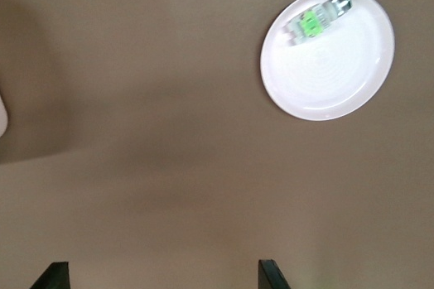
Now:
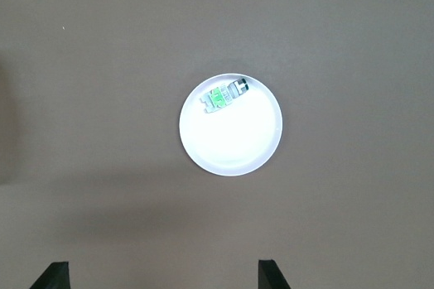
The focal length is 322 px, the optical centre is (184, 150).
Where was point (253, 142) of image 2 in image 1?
[351, 77]
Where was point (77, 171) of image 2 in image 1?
[140, 130]
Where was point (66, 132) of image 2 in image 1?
[122, 87]
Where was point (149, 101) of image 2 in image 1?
[219, 37]
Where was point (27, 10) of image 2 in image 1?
out of view
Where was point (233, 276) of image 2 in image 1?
[322, 227]
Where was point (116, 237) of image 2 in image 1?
[191, 197]
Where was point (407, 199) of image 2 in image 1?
out of view
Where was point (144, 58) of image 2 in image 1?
out of view
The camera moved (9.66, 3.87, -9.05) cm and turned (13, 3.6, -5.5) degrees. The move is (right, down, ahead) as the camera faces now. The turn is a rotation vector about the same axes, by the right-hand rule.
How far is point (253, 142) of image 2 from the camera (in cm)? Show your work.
Same point in image 1: (351, 77)
Lens distortion: small
With the camera's turn undone = (351, 77) rotated by (-13, -3.6, 5.5) degrees = (326, 167)
Disparity in x = 326 - 253 = 73 px
Pixels from centre = 326 - 184 = 142 px
Depth = (focal length * move right - pixels from centre * move ahead) / disparity = (322 * 9.66 - 142 * (-9.05)) / 73 = (3110.52 - (-1285.1)) / 73 = 4395.62 / 73 = 60.2 cm
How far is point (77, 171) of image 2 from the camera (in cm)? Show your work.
Same point in image 1: (140, 130)
Lens distortion: small
With the camera's turn undone = (140, 130) rotated by (-13, -3.6, 5.5) degrees = (117, 198)
Disparity in x = 117 - 77 = 40 px
Pixels from centre = 117 - 184 = -67 px
Depth = (focal length * move right - pixels from centre * move ahead) / disparity = (322 * 9.66 - (-67) * (-9.05)) / 40 = (3110.52 - 606.35) / 40 = 2504.17 / 40 = 62.6 cm
